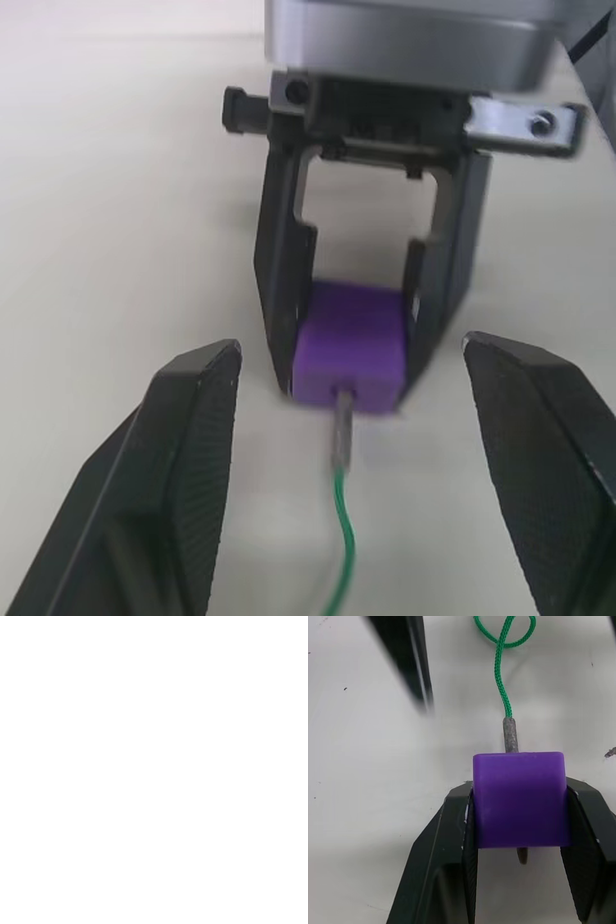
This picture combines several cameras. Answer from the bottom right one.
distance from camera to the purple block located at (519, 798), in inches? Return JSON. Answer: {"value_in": 3.0}
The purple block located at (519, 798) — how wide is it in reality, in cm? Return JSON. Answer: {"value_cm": 2.8}
